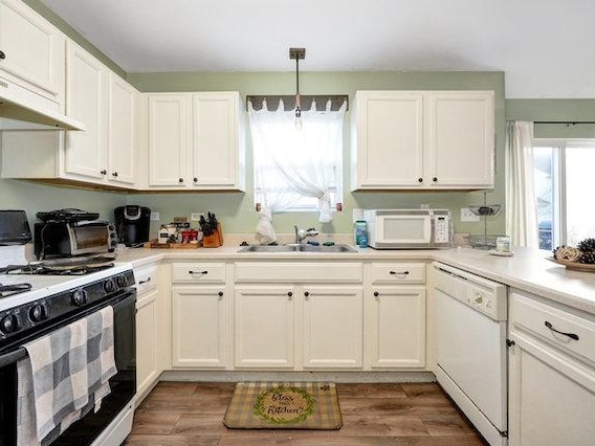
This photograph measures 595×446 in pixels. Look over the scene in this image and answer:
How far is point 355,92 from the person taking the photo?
8.92ft

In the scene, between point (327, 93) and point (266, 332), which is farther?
point (327, 93)

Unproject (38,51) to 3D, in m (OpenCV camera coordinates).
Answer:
(-1.24, -0.82, 1.47)

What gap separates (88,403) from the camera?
3.99 feet

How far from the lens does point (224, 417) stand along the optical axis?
1.81 metres

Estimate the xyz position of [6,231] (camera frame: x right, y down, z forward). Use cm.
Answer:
(-151, 5, 160)

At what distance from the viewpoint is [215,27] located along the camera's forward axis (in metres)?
2.16

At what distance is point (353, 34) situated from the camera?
7.37 feet

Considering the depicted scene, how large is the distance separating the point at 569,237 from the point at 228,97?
4.06 metres

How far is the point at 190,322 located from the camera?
2147mm

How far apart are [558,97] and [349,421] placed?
4001 mm

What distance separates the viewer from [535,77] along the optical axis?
295 cm

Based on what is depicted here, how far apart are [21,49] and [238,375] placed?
7.18 ft

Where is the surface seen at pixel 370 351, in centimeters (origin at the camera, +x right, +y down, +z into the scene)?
(50, 89, 214)

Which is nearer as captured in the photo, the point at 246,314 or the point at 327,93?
the point at 246,314

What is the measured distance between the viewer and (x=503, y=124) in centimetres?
278

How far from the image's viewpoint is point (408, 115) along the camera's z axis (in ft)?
8.07

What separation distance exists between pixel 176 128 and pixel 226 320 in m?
1.55

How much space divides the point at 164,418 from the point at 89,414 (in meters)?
0.66

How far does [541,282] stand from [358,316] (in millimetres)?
1145

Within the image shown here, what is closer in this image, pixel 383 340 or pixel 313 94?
pixel 383 340
